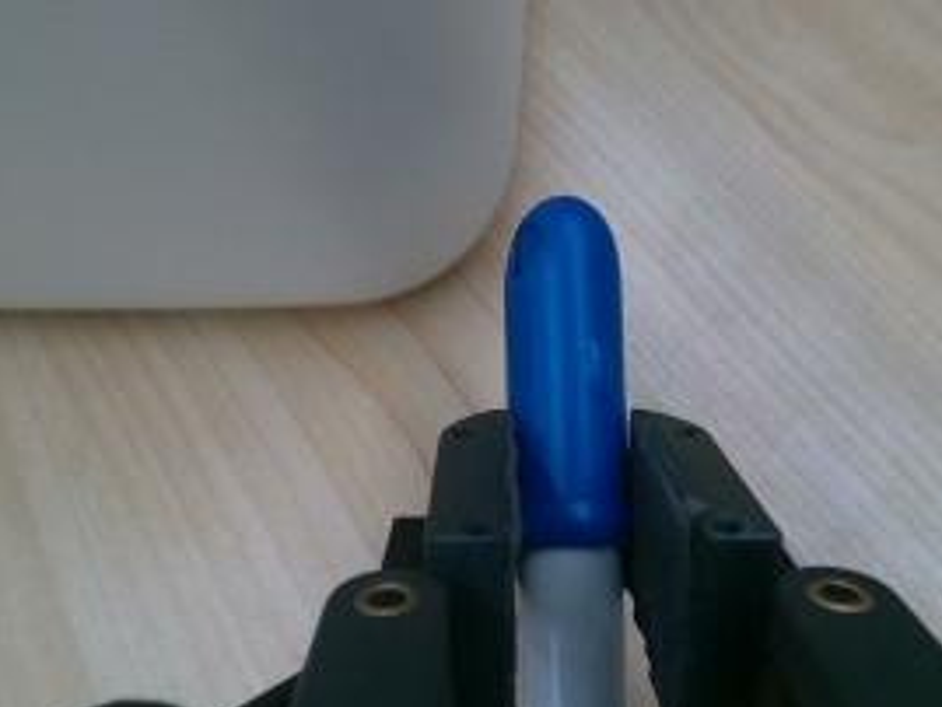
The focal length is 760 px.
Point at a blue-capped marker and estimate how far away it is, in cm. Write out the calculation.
Position in the image: (565, 383)
Endpoints: (559, 197), (572, 543)
Span in the image = √((572 - 559)² + (543 - 197)²) = 346 px
Physical span ≈ 4.7 cm
Distance = focal length · physical span / span in the image = 760 · 4.7 / 346 = 10.3 cm
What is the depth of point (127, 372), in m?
0.156
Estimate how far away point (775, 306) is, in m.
0.152
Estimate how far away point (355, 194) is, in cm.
11.3
